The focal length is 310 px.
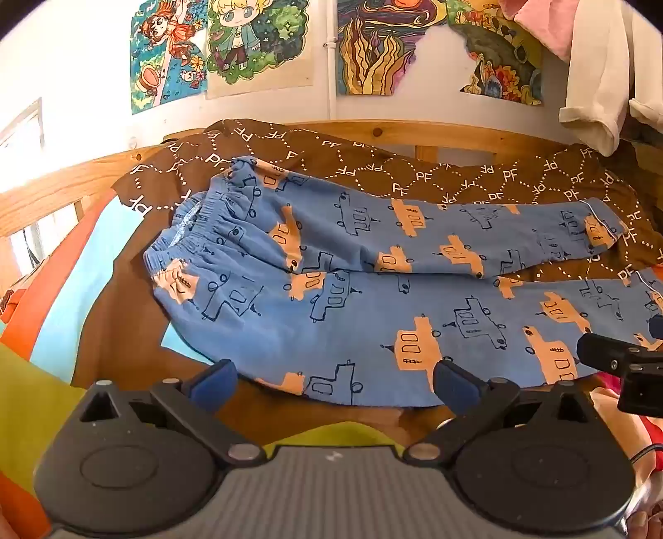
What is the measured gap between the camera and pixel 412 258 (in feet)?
1.145

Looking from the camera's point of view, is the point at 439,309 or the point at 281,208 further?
the point at 281,208

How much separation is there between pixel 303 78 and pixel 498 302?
0.622 meters

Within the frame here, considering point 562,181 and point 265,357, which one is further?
point 562,181

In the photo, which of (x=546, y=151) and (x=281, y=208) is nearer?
(x=281, y=208)

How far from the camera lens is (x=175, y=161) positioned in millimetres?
356

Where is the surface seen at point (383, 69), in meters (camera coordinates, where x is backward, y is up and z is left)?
(-0.568, 0.499, -0.113)

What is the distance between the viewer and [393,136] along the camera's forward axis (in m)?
0.590

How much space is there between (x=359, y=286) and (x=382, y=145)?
0.411 meters

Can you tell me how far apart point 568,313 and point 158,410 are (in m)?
0.367

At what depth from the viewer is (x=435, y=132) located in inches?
22.84

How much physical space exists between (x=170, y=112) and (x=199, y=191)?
0.505 metres

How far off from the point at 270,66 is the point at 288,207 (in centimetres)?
47.6

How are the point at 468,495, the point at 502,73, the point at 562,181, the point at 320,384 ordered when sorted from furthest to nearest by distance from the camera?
the point at 502,73
the point at 562,181
the point at 320,384
the point at 468,495

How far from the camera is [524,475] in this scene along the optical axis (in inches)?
1.73

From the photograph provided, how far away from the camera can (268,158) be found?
17.96 inches

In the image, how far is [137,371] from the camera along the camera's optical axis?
194 mm

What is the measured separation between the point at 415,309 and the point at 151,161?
37.5 centimetres

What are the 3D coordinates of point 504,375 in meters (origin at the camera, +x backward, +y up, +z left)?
(-0.213, -0.070, -0.136)

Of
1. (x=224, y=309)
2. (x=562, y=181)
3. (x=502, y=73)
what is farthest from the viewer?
(x=502, y=73)

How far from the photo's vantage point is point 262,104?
0.617 meters

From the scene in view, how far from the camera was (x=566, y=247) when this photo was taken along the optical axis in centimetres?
35.8

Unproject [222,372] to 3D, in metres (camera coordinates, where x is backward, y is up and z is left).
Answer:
(-0.115, -0.034, 0.045)
